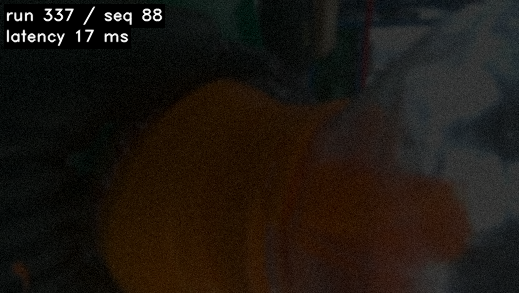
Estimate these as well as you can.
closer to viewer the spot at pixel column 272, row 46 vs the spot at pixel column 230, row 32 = the spot at pixel column 230, row 32
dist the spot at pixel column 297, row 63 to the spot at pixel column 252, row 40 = 15.0 centimeters
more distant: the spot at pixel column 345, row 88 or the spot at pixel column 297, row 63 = the spot at pixel column 345, row 88
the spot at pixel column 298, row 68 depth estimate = 77.3 centimeters
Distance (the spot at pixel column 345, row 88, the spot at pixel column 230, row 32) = 222.1 centimeters
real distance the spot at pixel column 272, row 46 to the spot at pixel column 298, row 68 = 9.9 centimeters
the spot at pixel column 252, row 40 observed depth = 69.6 centimeters
